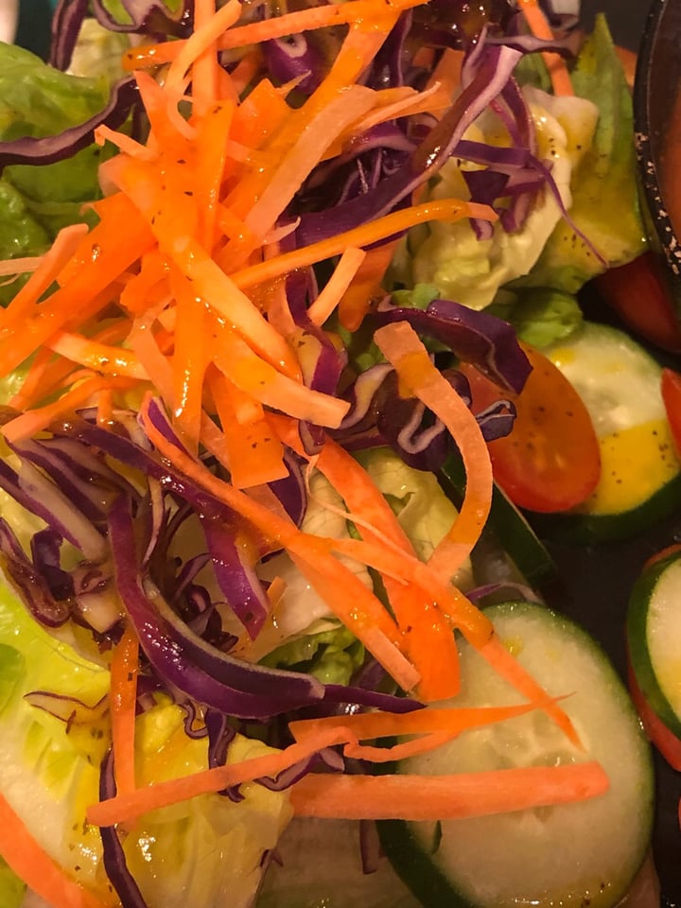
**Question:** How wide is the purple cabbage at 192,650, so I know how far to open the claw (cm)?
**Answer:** 0.8 cm

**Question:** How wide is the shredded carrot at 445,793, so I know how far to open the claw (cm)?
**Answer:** 0.6 cm

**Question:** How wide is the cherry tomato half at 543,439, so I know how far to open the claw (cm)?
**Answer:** 1.9 cm

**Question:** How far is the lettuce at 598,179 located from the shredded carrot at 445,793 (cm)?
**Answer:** 11.6 cm

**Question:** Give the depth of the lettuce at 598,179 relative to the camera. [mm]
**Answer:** 239 mm

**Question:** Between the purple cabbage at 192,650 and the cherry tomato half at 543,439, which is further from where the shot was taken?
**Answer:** the cherry tomato half

